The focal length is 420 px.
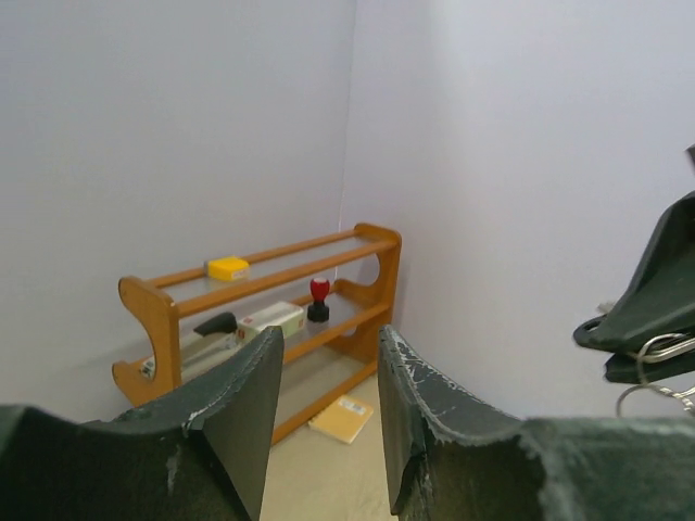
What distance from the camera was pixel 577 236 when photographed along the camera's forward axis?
68.7 centimetres

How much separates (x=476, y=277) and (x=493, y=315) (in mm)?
79

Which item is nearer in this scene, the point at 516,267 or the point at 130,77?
the point at 130,77

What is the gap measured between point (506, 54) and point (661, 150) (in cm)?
28.2

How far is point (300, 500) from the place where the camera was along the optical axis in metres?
0.584

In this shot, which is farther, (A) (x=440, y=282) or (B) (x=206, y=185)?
(A) (x=440, y=282)

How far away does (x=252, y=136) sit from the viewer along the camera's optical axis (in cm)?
73.2

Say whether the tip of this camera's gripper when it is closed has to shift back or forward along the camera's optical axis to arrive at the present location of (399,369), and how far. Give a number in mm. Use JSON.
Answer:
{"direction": "back", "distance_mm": 43}

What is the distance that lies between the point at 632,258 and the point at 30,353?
86.2cm

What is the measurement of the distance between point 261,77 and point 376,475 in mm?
673

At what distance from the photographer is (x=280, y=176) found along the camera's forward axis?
0.810 meters

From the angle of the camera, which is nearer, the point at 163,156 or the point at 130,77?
the point at 130,77

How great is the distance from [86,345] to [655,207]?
847 millimetres

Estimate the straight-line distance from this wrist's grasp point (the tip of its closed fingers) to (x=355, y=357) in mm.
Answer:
820

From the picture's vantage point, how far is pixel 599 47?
620 mm

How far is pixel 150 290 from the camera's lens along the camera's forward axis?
46.4 centimetres

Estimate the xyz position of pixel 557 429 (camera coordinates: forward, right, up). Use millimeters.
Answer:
(34, 17, -13)

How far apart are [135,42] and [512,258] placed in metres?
0.671

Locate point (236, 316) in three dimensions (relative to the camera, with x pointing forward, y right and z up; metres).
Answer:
(0.692, -0.191, -0.085)

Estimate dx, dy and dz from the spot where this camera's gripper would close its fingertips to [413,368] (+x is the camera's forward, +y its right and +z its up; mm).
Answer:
(-42, 23, -1)

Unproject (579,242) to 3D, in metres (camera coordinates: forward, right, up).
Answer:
(0.688, 0.371, 0.035)

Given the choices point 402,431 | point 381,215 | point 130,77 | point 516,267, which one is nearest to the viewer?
point 402,431

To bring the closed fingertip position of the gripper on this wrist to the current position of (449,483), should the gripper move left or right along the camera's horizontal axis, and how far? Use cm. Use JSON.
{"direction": "right", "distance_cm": 2.0}

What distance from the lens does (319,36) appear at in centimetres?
80.0

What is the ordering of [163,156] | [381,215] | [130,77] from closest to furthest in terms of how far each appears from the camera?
[130,77], [163,156], [381,215]

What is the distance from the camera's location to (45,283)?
53.0 centimetres

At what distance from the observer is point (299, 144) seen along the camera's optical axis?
82.8cm
